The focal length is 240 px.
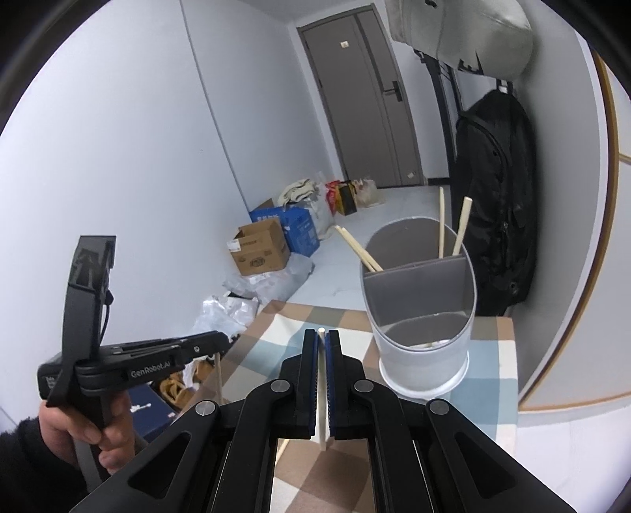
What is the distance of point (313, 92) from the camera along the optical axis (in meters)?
1.94

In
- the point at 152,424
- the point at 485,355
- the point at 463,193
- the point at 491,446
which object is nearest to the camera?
the point at 491,446

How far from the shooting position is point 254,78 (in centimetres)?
129.0

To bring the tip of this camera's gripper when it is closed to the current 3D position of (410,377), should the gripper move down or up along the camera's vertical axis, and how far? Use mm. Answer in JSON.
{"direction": "down", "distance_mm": 67}

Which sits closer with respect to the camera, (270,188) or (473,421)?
(473,421)

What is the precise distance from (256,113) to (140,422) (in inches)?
71.36

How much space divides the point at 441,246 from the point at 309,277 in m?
1.11

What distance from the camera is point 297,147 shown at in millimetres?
1825

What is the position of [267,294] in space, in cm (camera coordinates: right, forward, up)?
(-25.3, 110.3, -9.2)

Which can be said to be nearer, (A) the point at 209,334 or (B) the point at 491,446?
(B) the point at 491,446

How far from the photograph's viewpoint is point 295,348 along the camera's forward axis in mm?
359

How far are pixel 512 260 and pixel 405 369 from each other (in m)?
0.31

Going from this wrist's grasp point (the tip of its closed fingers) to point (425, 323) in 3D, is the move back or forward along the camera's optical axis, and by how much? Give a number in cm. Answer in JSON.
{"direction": "forward", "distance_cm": 7.9}

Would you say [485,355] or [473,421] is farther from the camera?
[485,355]

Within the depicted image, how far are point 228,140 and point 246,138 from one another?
0.547 ft

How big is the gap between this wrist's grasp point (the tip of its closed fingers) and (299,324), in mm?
289

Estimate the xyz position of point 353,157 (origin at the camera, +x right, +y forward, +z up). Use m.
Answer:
(0.330, 2.307, 1.216)

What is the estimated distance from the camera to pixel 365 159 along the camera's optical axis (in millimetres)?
2271

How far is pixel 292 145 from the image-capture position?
1.76 m

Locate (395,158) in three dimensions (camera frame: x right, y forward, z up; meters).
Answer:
(0.723, 2.132, 1.149)

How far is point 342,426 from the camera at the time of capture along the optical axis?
0.209 ft

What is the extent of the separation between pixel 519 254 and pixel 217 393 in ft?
1.80

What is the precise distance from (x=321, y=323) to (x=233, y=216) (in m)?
1.08

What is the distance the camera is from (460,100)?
2.925ft

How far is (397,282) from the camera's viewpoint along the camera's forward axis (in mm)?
231

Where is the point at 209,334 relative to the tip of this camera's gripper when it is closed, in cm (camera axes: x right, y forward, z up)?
(-10.3, 6.8, -1.8)

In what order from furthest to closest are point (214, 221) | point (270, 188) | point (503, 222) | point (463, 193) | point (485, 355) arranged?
point (270, 188) → point (214, 221) → point (463, 193) → point (503, 222) → point (485, 355)
